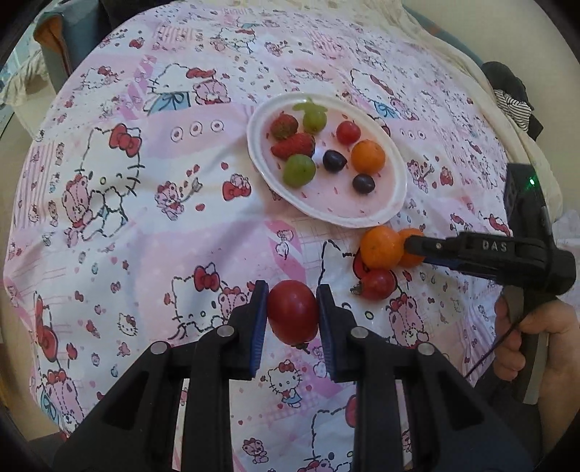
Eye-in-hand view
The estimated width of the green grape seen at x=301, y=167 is 3.0 centimeters.
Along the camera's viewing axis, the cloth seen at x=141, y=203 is 17.4 centimeters out.
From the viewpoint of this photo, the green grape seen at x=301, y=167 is 20.6 centimeters away.
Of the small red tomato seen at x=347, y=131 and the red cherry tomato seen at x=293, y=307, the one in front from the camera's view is the red cherry tomato.
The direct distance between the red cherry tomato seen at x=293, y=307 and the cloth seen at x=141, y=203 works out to 16.9 centimeters.
